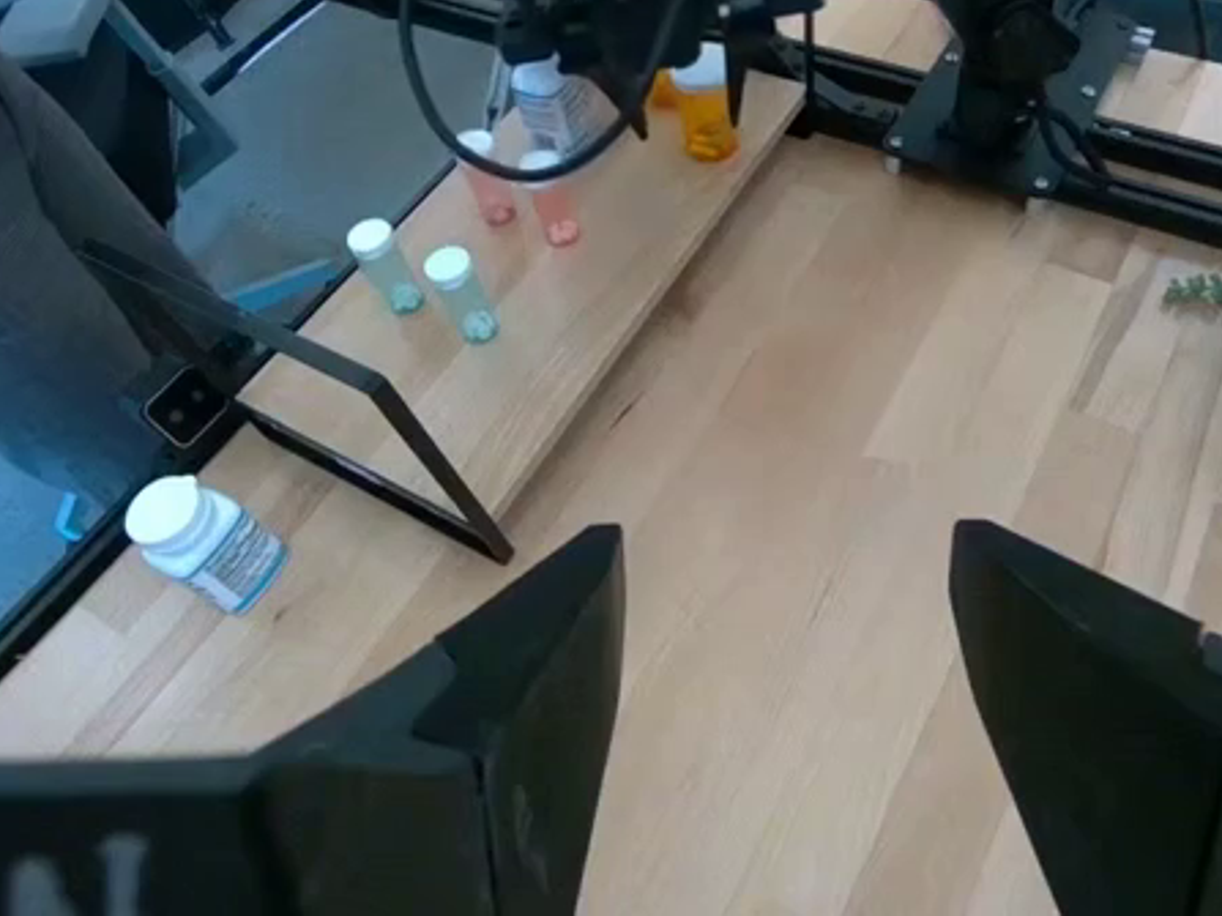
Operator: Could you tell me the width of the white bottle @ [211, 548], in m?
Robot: Somewhere near 0.047 m.
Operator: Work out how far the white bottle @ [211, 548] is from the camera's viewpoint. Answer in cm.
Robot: The camera is 47.0 cm from the white bottle @ [211, 548].
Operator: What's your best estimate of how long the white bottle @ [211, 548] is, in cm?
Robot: It's about 8.9 cm long.
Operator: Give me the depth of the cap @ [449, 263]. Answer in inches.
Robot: The depth is 19.7 in.
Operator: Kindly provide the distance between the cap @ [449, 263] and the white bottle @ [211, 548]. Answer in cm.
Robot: 20.0 cm
